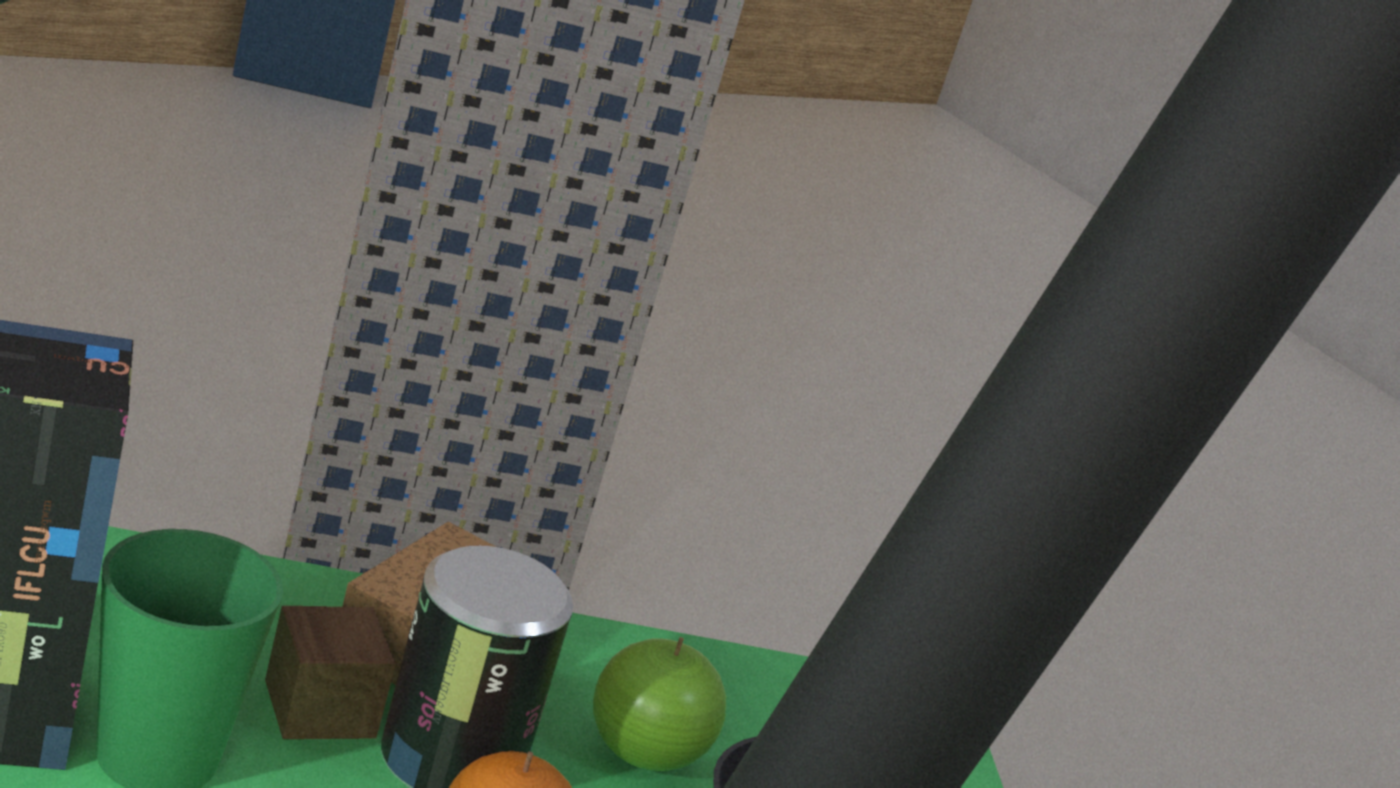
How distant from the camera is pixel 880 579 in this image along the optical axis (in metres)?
0.620

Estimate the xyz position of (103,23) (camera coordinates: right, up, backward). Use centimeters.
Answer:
(-116.7, 72.5, -394.8)

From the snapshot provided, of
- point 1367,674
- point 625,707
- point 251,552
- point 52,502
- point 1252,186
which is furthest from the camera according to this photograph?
point 1367,674

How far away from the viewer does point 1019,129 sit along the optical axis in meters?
5.165

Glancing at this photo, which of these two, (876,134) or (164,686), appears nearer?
(164,686)

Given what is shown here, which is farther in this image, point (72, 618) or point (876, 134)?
point (876, 134)

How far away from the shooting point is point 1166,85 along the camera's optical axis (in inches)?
188.52

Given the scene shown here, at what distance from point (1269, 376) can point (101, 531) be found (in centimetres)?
367.3

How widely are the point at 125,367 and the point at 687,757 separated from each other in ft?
1.158

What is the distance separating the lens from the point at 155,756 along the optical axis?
92.8cm

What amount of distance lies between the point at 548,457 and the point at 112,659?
1.662 metres

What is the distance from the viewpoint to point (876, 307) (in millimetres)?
3974

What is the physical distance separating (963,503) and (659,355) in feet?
9.519

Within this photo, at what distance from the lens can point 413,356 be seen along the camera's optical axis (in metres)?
2.488

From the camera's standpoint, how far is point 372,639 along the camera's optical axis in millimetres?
1015

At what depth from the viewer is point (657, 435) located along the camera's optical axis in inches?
126.74

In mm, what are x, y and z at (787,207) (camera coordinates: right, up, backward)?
(188, 402, -4345)
